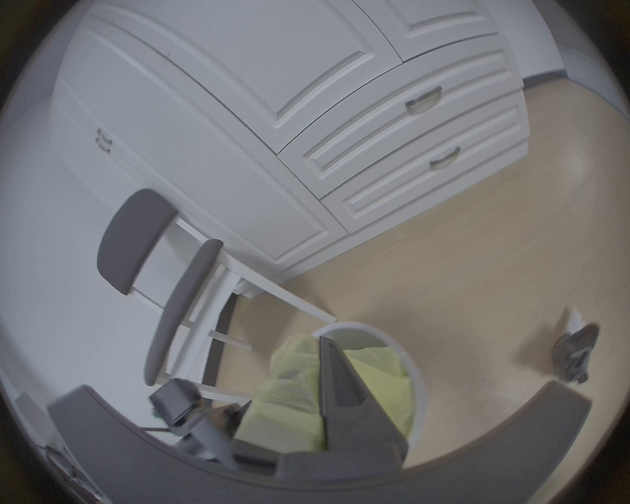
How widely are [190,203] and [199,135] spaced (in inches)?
10.08

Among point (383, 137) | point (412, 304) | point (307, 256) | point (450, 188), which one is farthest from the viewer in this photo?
point (307, 256)

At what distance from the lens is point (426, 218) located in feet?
1.701

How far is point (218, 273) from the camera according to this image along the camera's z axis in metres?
0.333

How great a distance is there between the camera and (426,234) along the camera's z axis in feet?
1.609

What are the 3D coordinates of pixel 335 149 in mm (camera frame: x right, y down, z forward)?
(53, -266, 401)

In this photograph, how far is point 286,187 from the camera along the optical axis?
19.39 inches

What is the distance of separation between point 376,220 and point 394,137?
10.93 inches

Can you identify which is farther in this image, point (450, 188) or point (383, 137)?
point (450, 188)

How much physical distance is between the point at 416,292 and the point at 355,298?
0.195 m

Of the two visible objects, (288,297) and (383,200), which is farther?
(383,200)

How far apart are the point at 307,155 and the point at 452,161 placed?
43.6 cm

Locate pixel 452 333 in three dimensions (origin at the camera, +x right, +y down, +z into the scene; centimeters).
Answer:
(31.1, 18.3, 30.0)

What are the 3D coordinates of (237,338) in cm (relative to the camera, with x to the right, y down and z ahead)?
(-45.6, 50.7, 88.8)

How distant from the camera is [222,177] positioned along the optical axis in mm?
460

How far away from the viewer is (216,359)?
0.872 meters

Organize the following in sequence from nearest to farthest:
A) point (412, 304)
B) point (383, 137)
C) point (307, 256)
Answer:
1. point (383, 137)
2. point (412, 304)
3. point (307, 256)

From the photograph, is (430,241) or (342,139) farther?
(430,241)

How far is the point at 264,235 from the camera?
638mm

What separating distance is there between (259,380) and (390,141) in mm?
970

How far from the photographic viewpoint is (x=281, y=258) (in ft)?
2.398

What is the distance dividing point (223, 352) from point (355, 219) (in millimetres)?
1095

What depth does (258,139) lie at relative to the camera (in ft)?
1.263
